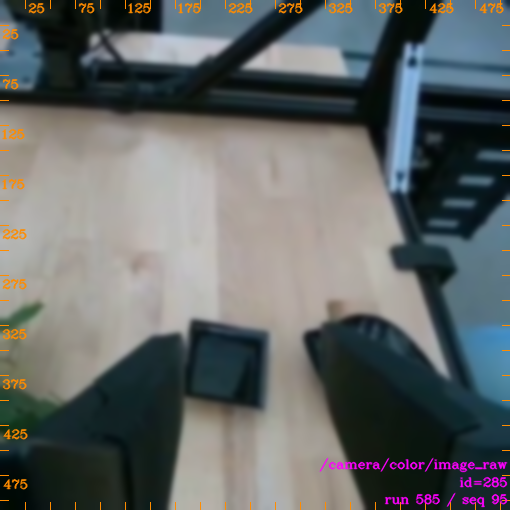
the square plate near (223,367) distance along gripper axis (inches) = 8
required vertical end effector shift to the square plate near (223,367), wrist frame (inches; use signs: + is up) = -6
